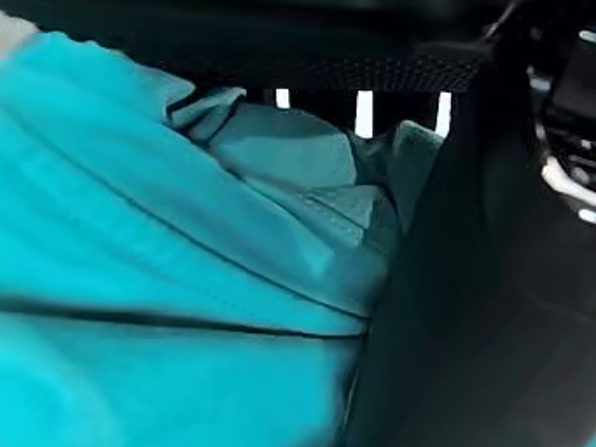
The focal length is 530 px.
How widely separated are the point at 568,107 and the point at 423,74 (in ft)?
0.064

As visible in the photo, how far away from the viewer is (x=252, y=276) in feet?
0.275

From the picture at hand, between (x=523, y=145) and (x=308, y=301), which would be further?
(x=308, y=301)

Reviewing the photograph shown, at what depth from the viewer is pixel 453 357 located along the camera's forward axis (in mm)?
73

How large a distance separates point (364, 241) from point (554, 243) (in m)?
0.031

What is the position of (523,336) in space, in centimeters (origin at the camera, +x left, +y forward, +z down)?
(-2.9, 6.5, 1.5)

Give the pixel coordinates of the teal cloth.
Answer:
(62,329)

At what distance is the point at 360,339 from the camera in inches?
3.27

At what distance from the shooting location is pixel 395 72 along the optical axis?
6.9cm

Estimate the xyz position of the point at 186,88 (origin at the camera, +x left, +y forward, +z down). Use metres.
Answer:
(0.018, 0.088, -0.022)

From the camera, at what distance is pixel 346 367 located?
0.274 ft

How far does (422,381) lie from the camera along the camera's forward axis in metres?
0.078

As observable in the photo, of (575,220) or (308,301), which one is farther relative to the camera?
(308,301)

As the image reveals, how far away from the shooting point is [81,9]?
65 millimetres

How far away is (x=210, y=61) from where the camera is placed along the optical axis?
0.073 meters

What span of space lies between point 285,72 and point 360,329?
1.57 inches

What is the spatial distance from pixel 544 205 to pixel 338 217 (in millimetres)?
35
